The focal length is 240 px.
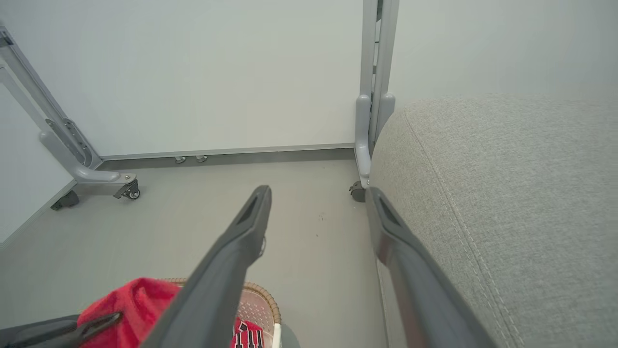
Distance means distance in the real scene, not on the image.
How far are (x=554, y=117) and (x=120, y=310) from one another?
651mm

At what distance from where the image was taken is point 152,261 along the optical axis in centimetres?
59.2

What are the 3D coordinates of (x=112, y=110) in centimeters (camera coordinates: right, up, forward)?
(-61.8, 20.2, 72.8)

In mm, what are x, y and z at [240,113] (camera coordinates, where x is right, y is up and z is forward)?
(-205, 187, 718)

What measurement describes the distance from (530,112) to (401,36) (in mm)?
384

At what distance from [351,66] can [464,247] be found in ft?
1.79

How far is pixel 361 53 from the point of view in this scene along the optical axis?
1.964 feet

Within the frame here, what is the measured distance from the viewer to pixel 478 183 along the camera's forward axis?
0.23 metres

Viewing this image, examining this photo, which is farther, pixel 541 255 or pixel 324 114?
pixel 324 114

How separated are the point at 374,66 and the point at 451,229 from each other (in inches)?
20.78

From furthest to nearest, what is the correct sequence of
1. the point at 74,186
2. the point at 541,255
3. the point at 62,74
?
the point at 74,186 → the point at 62,74 → the point at 541,255

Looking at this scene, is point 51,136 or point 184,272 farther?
point 51,136

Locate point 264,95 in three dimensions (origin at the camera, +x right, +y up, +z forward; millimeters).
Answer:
(-124, 229, 681)

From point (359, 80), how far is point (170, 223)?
2.206 ft

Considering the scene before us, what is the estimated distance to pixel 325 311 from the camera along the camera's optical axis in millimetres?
465

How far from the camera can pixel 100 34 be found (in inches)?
23.07

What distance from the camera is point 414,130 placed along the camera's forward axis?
1.115 ft

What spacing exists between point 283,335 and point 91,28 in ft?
2.83

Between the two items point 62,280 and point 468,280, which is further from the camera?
point 62,280

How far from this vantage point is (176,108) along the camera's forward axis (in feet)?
2.35

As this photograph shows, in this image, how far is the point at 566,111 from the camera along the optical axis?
0.28 m

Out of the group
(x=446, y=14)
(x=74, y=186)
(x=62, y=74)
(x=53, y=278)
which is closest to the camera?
(x=446, y=14)

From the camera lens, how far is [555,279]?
0.498 ft
